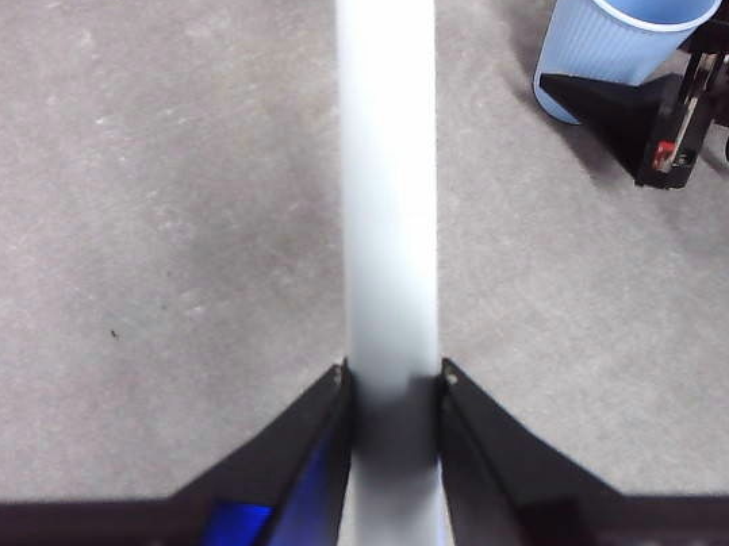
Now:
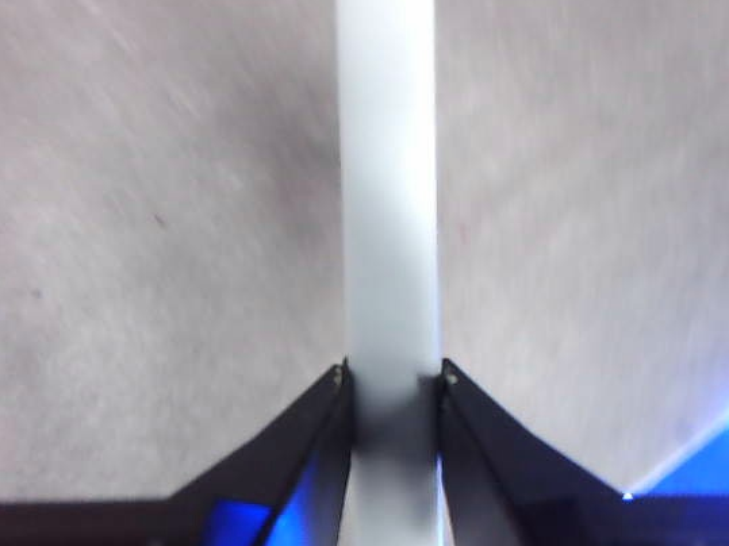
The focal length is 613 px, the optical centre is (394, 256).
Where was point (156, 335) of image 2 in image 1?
[79, 449]
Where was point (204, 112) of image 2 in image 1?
[183, 241]
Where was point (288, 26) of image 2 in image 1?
[278, 182]
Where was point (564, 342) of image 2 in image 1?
hidden
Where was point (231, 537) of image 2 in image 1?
on the gripper
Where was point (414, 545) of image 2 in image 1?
moved
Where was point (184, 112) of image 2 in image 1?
[164, 237]
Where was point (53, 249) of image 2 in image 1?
out of view
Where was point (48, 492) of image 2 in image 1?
out of view
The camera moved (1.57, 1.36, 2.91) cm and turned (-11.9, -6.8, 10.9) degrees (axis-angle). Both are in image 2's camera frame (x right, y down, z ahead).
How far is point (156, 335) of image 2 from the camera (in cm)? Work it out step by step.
Match in image 1: (79, 449)
Lens distortion: small
Corrected for the turn = (79, 449) rotated by (11.9, 6.8, -10.9) degrees = (204, 354)
Parallax in x = 204 - 156 = 48 px
Pixels from centre = 204 - 394 = -190 px
Depth = (focal length * move right - pixels from centre * move ahead) / parallax = (613 * 1.57 - (-190) * 2.91) / 48 = (962.41 - (-552.9)) / 48 = 1515.31 / 48 = 31.6 cm
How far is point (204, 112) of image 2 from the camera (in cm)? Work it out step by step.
Match in image 1: (183, 241)
Lens distortion: small
Corrected for the turn = (183, 241) rotated by (11.9, 6.8, -10.9) degrees = (247, 148)
Parallax in x = 247 - 204 = 43 px
Pixels from centre = 247 - 394 = -147 px
Depth = (focal length * move right - pixels from centre * move ahead) / parallax = (613 * 1.57 - (-147) * 2.91) / 43 = (962.41 - (-427.77)) / 43 = 1390.18 / 43 = 32.3 cm
